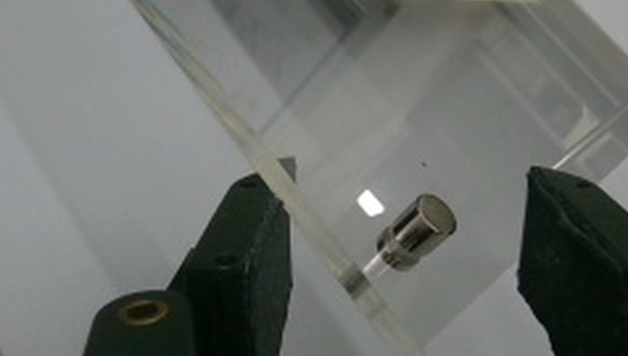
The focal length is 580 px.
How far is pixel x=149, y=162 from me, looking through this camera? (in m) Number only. 0.18
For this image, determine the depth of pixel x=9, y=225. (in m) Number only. 0.15
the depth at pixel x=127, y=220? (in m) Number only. 0.17
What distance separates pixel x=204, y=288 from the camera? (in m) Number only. 0.07
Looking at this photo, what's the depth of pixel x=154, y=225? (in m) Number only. 0.17
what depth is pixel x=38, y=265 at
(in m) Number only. 0.15
